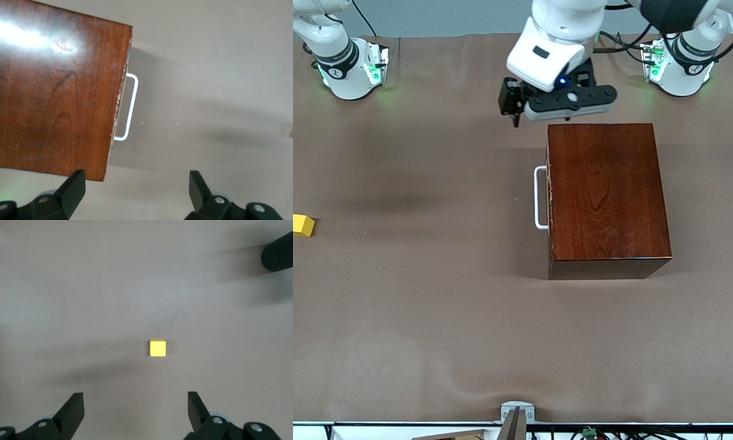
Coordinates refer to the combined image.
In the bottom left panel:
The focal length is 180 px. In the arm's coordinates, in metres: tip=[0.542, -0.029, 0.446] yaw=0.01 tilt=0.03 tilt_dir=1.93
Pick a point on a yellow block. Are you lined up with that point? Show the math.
Yellow block: pixel (158, 348)
Where the gripper would land: (144, 336)
Offset right in the image ≈ 0.045 m
Offset up in the image ≈ -0.032 m
Image right, in the arm's axes = (cos(yaw), sin(yaw)) = (cos(0.01), sin(0.01)) = (1.000, 0.010)
Image up, in the arm's axes = (-sin(yaw), cos(yaw)) = (-0.010, 1.000)
Move = offset right × image right + offset up × image up = 0.045 × (1.000, 0.010) + (-0.032) × (-0.010, 1.000) = (0.045, -0.032) m
New position = tip + move = (0.542, -0.029) + (0.045, -0.032) = (0.587, -0.061) m
Length of the move = √(0.045² + (-0.032)²) = 0.055 m
Lined up (within 0.02 m)? 0.055 ≥ 0.02, so no
